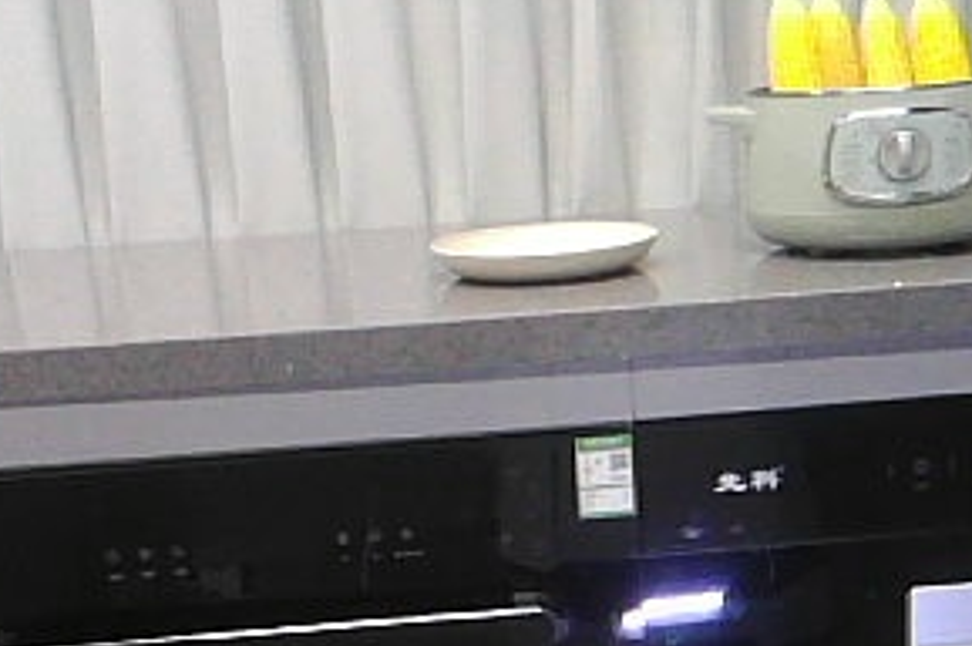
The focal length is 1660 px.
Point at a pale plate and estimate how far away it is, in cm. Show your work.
Location: (516, 254)
Opposite edges: (442, 259), (650, 244)
Size in the image = √((650 − 442)² + (259 − 244)²) = 209 px
True size ≈ 17.2 cm
Distance from the camera = focal length × true size / size in the image = 1660 × 17.2 / 209 = 136.6 cm
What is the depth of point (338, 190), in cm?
182.7
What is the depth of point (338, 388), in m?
1.24
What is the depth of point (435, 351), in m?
1.24
